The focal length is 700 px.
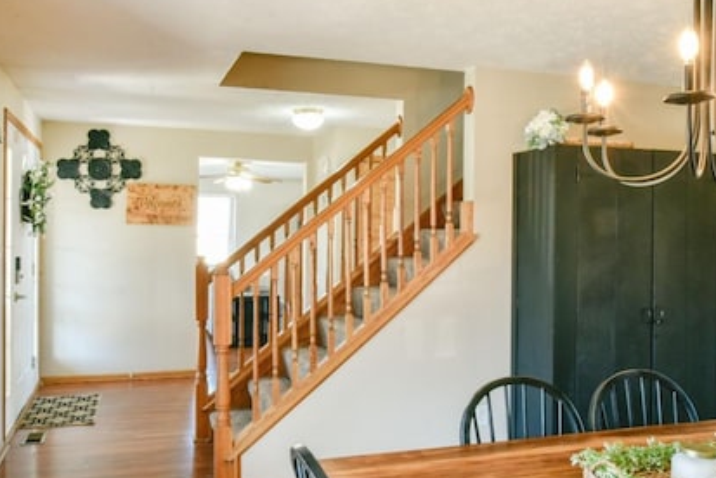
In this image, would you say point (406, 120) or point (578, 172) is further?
point (406, 120)

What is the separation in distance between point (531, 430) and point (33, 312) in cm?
465

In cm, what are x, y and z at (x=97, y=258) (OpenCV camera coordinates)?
(-255, 20, 712)

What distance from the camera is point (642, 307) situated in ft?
12.9

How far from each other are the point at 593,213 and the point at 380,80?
2.08 metres

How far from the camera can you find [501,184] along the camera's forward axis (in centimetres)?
427

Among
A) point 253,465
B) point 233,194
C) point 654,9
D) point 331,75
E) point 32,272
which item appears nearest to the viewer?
point 654,9

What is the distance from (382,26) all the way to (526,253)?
61.5 inches

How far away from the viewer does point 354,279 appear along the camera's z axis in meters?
4.85

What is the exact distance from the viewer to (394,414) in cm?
401

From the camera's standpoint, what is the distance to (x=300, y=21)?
344 cm

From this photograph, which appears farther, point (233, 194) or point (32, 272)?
point (233, 194)

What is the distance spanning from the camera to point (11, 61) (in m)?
4.55

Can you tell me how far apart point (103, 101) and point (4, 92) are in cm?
103

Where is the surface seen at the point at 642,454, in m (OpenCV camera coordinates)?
(0.82, 0.62, 1.95)

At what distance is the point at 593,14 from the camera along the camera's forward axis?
10.5 feet

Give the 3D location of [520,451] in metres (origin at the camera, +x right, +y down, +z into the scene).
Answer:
(0.52, 0.68, 2.19)

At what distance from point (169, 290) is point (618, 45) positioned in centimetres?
512

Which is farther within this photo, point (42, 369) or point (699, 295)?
point (42, 369)

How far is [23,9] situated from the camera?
3.48 meters

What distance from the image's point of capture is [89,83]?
5209 millimetres

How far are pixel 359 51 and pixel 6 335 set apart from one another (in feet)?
10.1

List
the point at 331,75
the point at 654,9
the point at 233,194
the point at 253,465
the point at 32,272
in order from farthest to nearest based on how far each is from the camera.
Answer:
the point at 233,194, the point at 32,272, the point at 331,75, the point at 253,465, the point at 654,9
